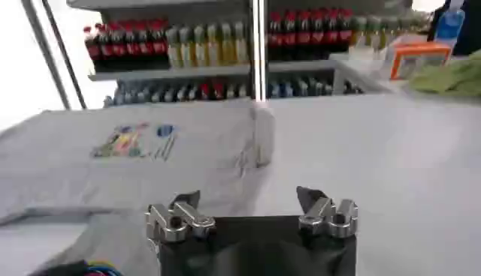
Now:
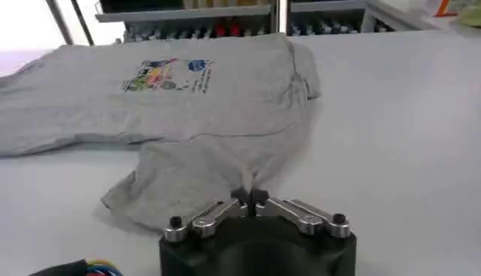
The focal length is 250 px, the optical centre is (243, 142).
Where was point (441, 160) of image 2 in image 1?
[378, 231]
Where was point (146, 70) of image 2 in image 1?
[117, 136]
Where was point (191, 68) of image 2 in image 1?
[159, 134]
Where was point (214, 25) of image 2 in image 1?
[200, 82]
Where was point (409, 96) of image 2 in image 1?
[357, 161]
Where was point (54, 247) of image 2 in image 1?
out of view
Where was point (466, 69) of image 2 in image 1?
[411, 132]
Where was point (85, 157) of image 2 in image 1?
[33, 233]
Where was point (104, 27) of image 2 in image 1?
[97, 85]
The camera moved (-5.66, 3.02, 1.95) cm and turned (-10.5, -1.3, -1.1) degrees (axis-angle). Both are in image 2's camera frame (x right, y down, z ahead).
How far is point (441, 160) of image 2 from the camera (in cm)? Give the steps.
In image 1: (378, 231)
Lens distortion: small
Without the rotation = (378, 231) rotated by (10.5, 1.3, 1.1) degrees = (378, 185)
Parallax in x = 378 - 441 = -63 px
Pixels from centre = 378 - 243 = 135 px
Depth = (focal length * move right - pixels from centre * move ahead) / parallax = (250 * (-5.66) - 135 * 1.95) / (-63) = (-1415 - 263.25) / (-63) = -1678.25 / (-63) = 26.6 cm
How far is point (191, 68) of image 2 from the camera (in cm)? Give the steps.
In image 1: (159, 134)
Lens distortion: small
Without the rotation = (159, 134) rotated by (10.5, 1.3, 1.1) degrees = (164, 86)
Parallax in x = 164 - 191 = -27 px
Pixels from centre = 164 - 243 = -79 px
Depth = (focal length * move right - pixels from centre * move ahead) / parallax = (250 * (-5.66) - (-79) * 1.95) / (-27) = (-1415 - (-154.05)) / (-27) = -1260.95 / (-27) = 46.7 cm
